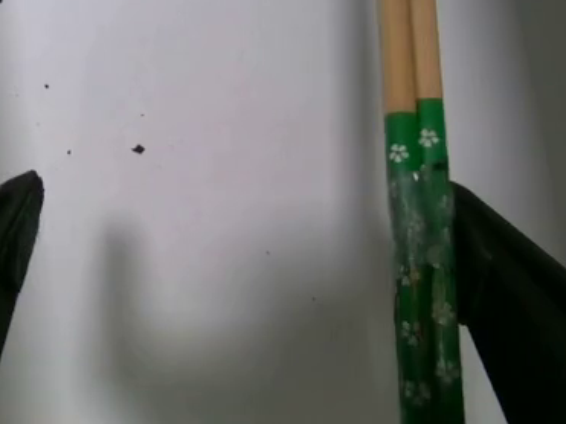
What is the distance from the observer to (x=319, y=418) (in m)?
0.187

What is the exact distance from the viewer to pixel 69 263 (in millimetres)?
178

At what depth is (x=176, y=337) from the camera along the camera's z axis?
18.2cm

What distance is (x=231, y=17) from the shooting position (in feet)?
0.621

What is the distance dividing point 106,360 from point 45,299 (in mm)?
33

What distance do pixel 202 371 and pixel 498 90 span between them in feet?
0.502

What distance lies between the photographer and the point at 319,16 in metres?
0.193

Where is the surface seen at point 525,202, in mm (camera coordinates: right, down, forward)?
(88, -4, 201)

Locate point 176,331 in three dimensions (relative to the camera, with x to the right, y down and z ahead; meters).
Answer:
(-0.040, 0.045, 0.182)

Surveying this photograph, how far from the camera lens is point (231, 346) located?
18.4 cm

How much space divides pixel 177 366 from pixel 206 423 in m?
0.023

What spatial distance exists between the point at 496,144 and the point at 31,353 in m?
0.192

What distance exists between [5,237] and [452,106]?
0.164 meters

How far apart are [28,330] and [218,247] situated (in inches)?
3.09

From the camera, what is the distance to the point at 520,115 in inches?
7.95

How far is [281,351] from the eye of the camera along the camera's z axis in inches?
7.33

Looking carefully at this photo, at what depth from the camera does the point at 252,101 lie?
18.9cm

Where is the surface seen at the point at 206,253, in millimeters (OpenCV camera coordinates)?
(-29, 16, 185)
